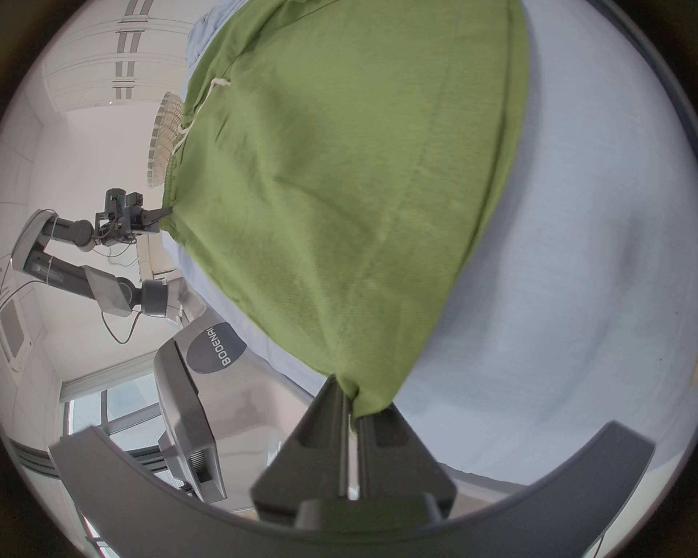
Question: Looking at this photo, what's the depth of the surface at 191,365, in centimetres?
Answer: Looks like 16.0 centimetres.

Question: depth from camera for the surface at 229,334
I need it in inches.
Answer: Maybe 7.6 inches.

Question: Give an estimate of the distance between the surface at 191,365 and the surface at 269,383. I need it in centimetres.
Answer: That's roughly 10.4 centimetres.

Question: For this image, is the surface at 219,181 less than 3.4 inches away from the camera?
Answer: No.

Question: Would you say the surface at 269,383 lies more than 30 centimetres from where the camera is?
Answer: No.

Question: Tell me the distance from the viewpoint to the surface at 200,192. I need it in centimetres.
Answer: Its depth is about 17.3 centimetres.

